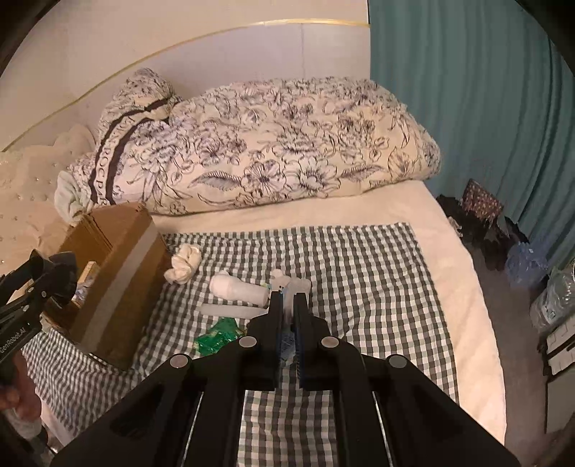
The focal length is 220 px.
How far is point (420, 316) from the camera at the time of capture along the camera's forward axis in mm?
292

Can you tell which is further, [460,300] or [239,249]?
[239,249]

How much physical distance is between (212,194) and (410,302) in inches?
18.83

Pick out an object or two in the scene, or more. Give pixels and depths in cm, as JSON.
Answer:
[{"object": "green packet", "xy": [219, 336], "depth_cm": 29.7}]

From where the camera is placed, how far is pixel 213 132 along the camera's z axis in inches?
19.92

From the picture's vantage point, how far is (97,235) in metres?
0.400

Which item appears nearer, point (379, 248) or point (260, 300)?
point (260, 300)

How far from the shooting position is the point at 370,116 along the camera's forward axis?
1.725 feet

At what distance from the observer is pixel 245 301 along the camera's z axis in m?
0.357

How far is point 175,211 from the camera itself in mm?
530

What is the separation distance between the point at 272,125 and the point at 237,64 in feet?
2.262

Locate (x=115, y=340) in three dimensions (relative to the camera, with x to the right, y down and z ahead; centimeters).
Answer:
(-26.8, 15.5, 24.2)

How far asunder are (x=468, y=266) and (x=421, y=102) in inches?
42.30

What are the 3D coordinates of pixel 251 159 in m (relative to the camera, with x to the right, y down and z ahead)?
(-0.085, -0.193, 0.497)

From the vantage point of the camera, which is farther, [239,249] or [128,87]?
[128,87]

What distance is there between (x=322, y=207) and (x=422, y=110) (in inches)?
41.23

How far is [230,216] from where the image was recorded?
53.6cm

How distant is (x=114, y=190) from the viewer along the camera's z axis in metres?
0.479
